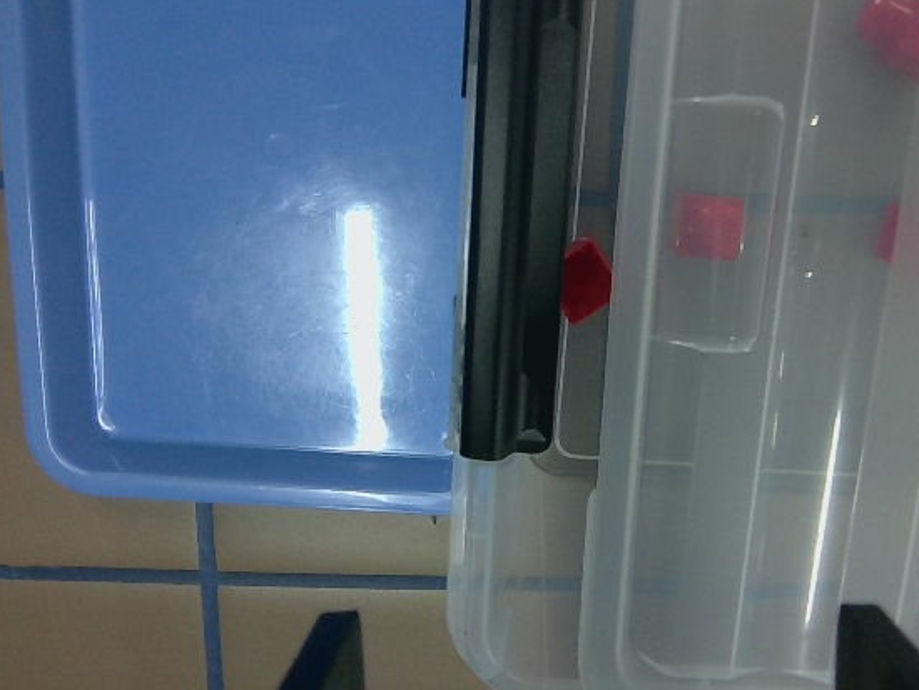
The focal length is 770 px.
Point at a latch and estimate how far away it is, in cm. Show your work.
Position in the image: (515, 191)
Opposite edges: (472, 198), (572, 203)
Span in the image = sqrt((572 - 472)^2 + (203 - 198)^2) = 100 px
Real span ≈ 3.4 cm
Depth = focal length * real span / span in the image = 770 * 3.4 / 100 = 26.2 cm
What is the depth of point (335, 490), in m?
0.432
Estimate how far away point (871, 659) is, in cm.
13.0
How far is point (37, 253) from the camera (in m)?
0.398
